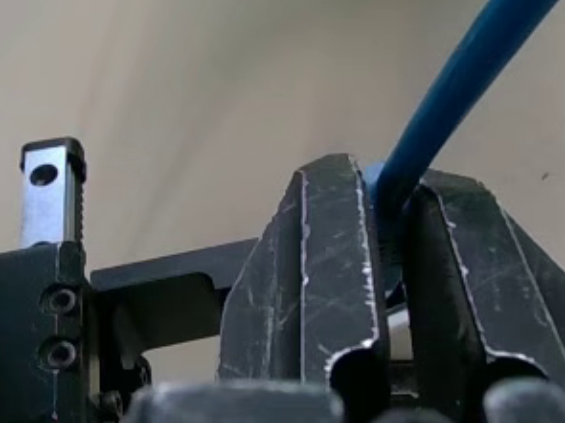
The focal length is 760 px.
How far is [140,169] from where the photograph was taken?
0.258 m

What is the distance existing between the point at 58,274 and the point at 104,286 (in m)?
0.012

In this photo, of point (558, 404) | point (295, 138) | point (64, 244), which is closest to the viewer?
point (558, 404)

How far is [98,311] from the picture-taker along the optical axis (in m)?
0.144

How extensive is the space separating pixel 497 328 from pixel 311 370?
1.7 cm

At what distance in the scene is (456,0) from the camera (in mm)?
180

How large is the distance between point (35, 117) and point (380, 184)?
27.1 cm

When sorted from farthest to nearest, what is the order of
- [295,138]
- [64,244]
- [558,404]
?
1. [295,138]
2. [64,244]
3. [558,404]

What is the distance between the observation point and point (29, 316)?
0.418 ft

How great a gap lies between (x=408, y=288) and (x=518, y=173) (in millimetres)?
74

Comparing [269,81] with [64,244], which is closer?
[64,244]

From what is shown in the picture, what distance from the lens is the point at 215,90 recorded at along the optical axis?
24.2 cm

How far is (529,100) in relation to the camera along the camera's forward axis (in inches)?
6.17

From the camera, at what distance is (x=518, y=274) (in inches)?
2.85

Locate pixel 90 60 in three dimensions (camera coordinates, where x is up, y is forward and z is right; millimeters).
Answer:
(62, 310, -79)

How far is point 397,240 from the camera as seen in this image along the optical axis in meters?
0.094

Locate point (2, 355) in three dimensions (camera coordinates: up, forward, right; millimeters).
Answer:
(-23, 123, -44)

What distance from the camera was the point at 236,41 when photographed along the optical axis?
242 mm

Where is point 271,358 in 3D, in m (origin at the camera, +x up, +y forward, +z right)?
(-0.012, 0.065, -0.001)

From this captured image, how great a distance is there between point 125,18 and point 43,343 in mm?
203

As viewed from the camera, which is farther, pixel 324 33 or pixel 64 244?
pixel 324 33

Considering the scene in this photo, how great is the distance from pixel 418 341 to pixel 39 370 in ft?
0.216

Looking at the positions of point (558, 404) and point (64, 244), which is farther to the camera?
point (64, 244)
